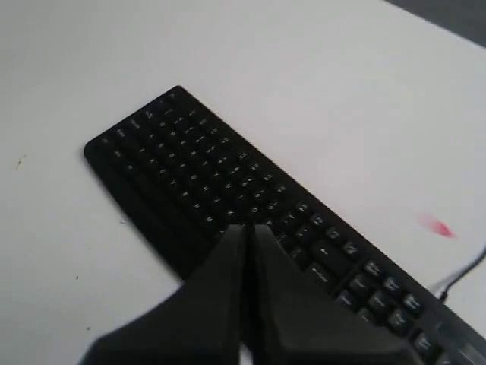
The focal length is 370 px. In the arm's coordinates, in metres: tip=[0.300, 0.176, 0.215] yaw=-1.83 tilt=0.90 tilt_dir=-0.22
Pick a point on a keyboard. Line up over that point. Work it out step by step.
Keyboard: at (186, 178)
Spot straight below the gripper: (251, 348)
Offset right in the picture: about -0.066 m
Offset up in the picture: about 0.154 m
Picture right, in the arm's axes = (cos(yaw), sin(yaw)) = (cos(-1.83), sin(-1.83)) = (-0.256, -0.967)
Picture up, in the arm's axes = (-sin(yaw), cos(yaw)) = (0.967, -0.256)
Move = offset right * picture right + offset up * picture up = -0.066 * (-0.256, -0.967) + 0.154 * (0.967, -0.256) = (0.166, 0.024) m
New position = tip + move = (0.300, 0.176) + (0.166, 0.024) = (0.466, 0.200) m
Length of the move = sqrt(0.166^2 + 0.024^2) = 0.168 m
Already lined up (within 0.02 m)? 0.168 >= 0.02, so no
